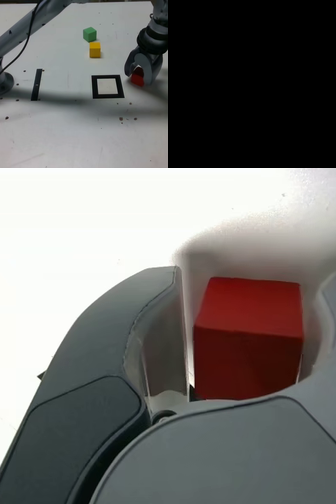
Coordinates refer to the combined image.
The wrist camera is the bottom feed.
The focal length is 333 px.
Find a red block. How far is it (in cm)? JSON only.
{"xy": [247, 352], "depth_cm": 12.0}
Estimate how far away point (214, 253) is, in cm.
15.1
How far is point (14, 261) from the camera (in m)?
0.183
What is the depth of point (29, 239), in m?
0.173
